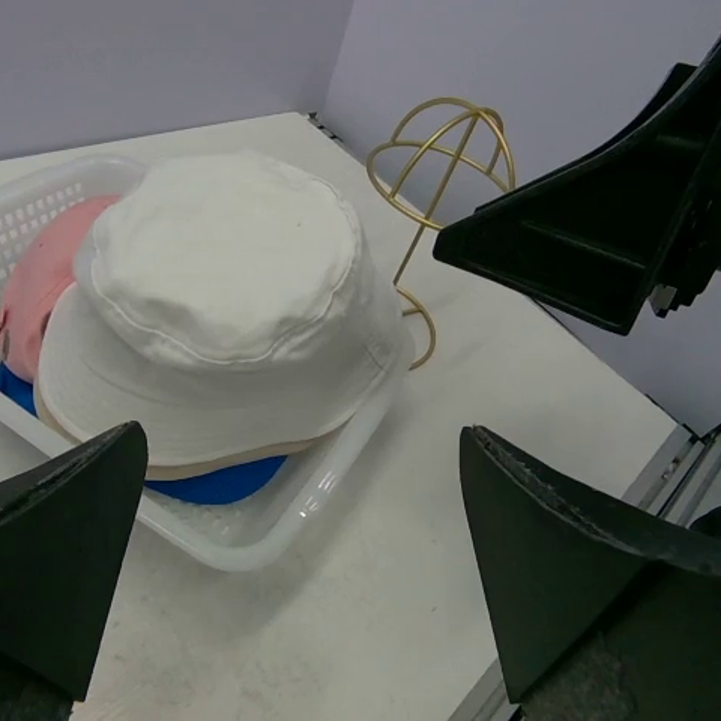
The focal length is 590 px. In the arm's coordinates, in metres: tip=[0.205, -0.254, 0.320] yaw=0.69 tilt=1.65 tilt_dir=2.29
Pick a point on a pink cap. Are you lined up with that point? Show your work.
Pink cap: pixel (44, 286)
Spot straight below the gripper: below the image
Offset right in the image ≈ -0.151 m
Offset up in the image ≈ 0.238 m
Image right, in the arm's axes = (cos(yaw), sin(yaw)) = (cos(0.69), sin(0.69)) = (0.771, 0.637)
Image up, in the arm's axes = (-sin(yaw), cos(yaw)) = (-0.637, 0.771)
Move = offset right * image right + offset up * image up = -0.151 * (0.771, 0.637) + 0.238 * (-0.637, 0.771) = (-0.268, 0.087) m
New position = tip + move = (0.205, -0.254) + (-0.268, 0.087) = (-0.063, -0.167) m
Length of the move = sqrt((-0.268)^2 + 0.087^2) = 0.282 m
Lined up (within 0.02 m)? 0.282 >= 0.02, so no
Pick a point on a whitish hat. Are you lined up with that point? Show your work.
Whitish hat: pixel (223, 286)
Spot straight below the gripper: below the image
Offset right in the image ≈ -0.028 m
Offset up in the image ≈ 0.158 m
Image right, in the arm's axes = (cos(yaw), sin(yaw)) = (cos(0.69), sin(0.69)) = (0.771, 0.637)
Image up, in the arm's axes = (-sin(yaw), cos(yaw)) = (-0.637, 0.771)
Move = offset right * image right + offset up * image up = -0.028 * (0.771, 0.637) + 0.158 * (-0.637, 0.771) = (-0.122, 0.104) m
New position = tip + move = (0.205, -0.254) + (-0.122, 0.104) = (0.083, -0.150) m
Length of the move = sqrt((-0.122)^2 + 0.104^2) = 0.160 m
Lined up (within 0.02 m)? 0.160 >= 0.02, so no
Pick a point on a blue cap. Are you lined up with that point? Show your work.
Blue cap: pixel (212, 484)
Spot straight below the gripper: below the image
Offset right in the image ≈ -0.005 m
Offset up in the image ≈ 0.152 m
Image right, in the arm's axes = (cos(yaw), sin(yaw)) = (cos(0.69), sin(0.69)) = (0.771, 0.637)
Image up, in the arm's axes = (-sin(yaw), cos(yaw)) = (-0.637, 0.771)
Move = offset right * image right + offset up * image up = -0.005 * (0.771, 0.637) + 0.152 * (-0.637, 0.771) = (-0.101, 0.114) m
New position = tip + move = (0.205, -0.254) + (-0.101, 0.114) = (0.104, -0.140) m
Length of the move = sqrt((-0.101)^2 + 0.114^2) = 0.152 m
Lined up (within 0.02 m)? 0.152 >= 0.02, so no
